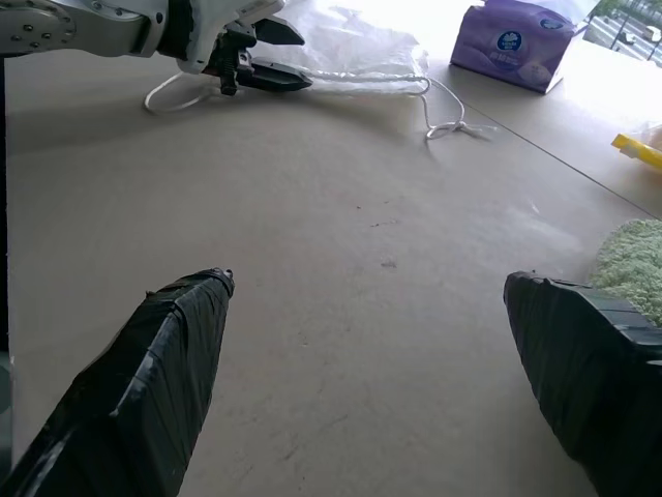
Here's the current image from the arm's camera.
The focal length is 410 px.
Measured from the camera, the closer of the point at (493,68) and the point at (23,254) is the point at (23,254).
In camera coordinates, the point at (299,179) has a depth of 280 millimetres.
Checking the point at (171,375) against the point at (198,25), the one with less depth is the point at (171,375).
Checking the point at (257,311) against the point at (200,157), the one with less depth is the point at (257,311).
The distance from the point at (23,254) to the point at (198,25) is 201 millimetres.
